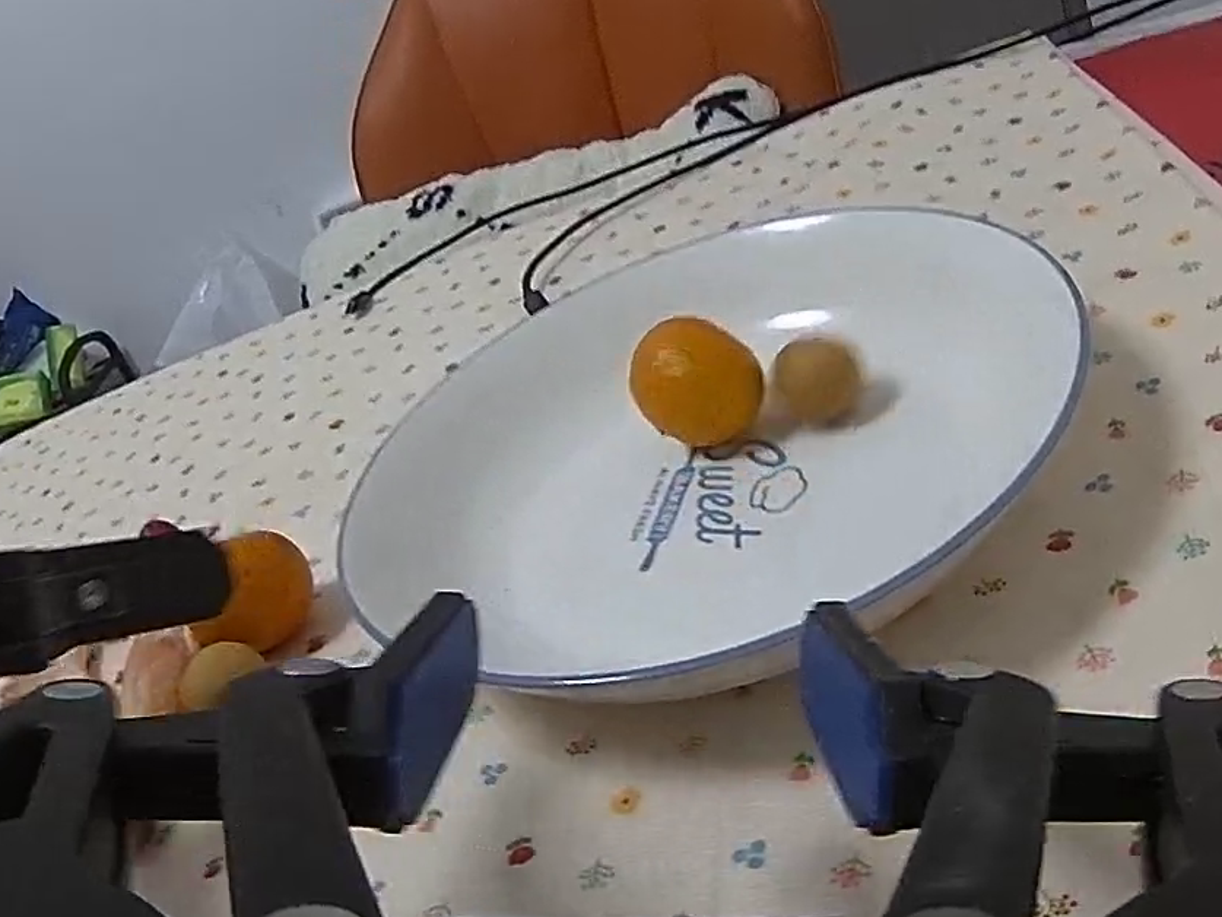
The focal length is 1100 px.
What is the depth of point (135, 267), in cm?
191.1
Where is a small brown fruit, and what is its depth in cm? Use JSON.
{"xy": [818, 374], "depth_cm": 30.5}
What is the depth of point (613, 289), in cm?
37.3
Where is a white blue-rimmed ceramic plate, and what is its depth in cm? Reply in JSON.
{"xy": [622, 565], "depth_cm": 29.1}
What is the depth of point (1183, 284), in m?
0.30
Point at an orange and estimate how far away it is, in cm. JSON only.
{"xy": [695, 380], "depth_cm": 30.4}
